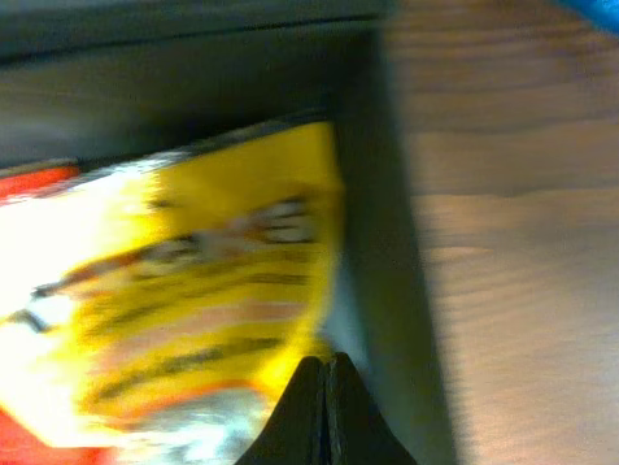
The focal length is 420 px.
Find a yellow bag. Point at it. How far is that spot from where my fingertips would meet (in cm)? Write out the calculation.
Where the fingertips would meet: pixel (322, 386), depth ≈ 9.5 cm
Yellow bag: pixel (121, 299), depth ≈ 11.5 cm
Forward = object depth - fingertip depth = 11.5 - 9.5 = 2.0 cm
Right of the fingertips ≈ -5.5 cm
Down from the fingertips ≈ -1.6 cm
Distance = sqrt(forward^2 + right^2 + down^2) = sqrt(2.0^2 + (-5.5)^2 + (-1.6)^2) = 6.1 cm
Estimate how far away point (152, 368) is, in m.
0.113
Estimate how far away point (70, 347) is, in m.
0.110
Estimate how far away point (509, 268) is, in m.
0.172
